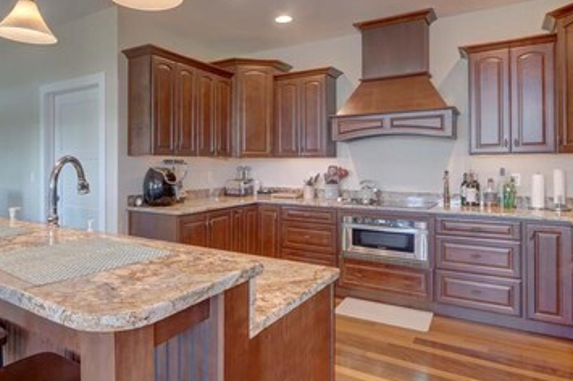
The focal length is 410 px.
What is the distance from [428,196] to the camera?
4.50 metres

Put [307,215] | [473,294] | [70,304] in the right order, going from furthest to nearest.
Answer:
[307,215] → [473,294] → [70,304]

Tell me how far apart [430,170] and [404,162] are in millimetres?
269

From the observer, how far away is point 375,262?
402 cm

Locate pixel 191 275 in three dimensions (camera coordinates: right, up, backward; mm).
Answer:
(-238, -202, -974)

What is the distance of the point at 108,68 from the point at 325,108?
2.38 meters

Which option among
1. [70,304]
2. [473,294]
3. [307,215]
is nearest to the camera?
[70,304]

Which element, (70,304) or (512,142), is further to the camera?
(512,142)

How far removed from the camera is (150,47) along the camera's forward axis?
360 cm

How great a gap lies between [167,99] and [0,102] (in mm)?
2657

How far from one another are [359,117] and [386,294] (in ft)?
5.78

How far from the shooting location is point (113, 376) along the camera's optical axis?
0.71 m

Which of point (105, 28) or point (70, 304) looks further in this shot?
point (105, 28)

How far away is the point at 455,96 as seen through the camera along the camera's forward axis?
433 cm

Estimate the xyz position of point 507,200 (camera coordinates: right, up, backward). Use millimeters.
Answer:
(1966, -71, -4006)

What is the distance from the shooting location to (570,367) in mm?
2993

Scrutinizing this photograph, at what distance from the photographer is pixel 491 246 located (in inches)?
141

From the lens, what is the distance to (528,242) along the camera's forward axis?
3458 millimetres

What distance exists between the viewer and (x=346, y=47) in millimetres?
4810

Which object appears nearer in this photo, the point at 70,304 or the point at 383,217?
the point at 70,304

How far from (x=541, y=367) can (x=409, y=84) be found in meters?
2.58

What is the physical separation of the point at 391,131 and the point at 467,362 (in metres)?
2.14

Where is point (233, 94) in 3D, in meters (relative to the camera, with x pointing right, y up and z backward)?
(-0.68, 1.18, -4.78)
